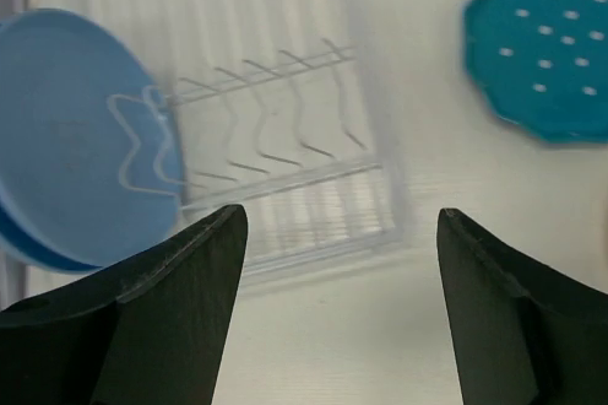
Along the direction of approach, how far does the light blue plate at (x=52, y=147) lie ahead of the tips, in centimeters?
14.2 centimeters ahead.

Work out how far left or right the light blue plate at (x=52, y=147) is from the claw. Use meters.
0.217 meters left, more or less.

